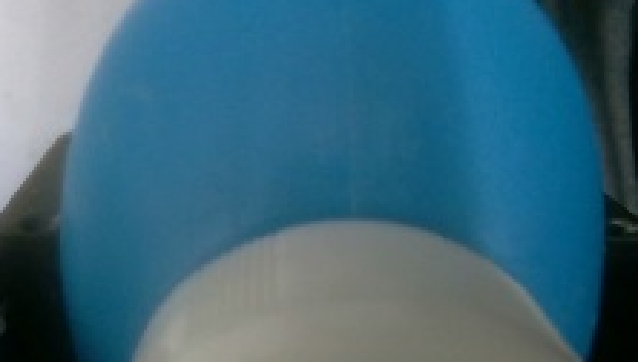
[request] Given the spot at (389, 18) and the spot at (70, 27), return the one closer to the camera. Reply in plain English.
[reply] Out of the spot at (389, 18) and the spot at (70, 27), closest to the camera is the spot at (389, 18).
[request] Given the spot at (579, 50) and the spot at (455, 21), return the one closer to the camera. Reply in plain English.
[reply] Out of the spot at (579, 50) and the spot at (455, 21), closest to the camera is the spot at (455, 21).
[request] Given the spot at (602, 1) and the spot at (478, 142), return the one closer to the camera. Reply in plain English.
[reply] Out of the spot at (602, 1) and the spot at (478, 142), closest to the camera is the spot at (478, 142).
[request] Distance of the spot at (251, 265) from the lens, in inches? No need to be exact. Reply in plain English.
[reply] Relative to the camera, the spot at (251, 265) sits at a depth of 3 inches.
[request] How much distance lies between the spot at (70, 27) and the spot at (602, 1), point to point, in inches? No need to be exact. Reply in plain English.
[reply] The distance separating the spot at (70, 27) and the spot at (602, 1) is roughly 12 inches.
